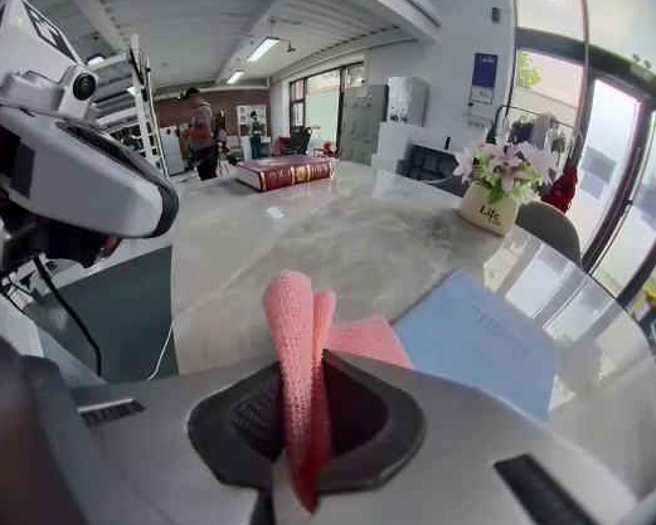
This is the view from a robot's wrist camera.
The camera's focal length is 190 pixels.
Any marble table in view? Yes or no?

Yes

how far apart the thin blue notebook at (x=477, y=338) and point (x=317, y=315)
Use a full sentence.

In the real scene, the thin blue notebook at (x=477, y=338) and point (x=317, y=315) are separated by 0.142 metres, point to point.

I'm trying to tell which is farther from the camera, point (x=479, y=305) or point (x=377, y=134). Use a full sentence.

Of point (x=479, y=305) and point (x=377, y=134), the more distant from the viewpoint is point (x=377, y=134).

Can you estimate how far point (x=399, y=145) is from point (x=311, y=254)? Tell me briefly.

Straight-line distance, point (x=311, y=254) to point (x=399, y=145): 2.818 metres.

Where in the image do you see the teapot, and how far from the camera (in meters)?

I can't see the teapot here.

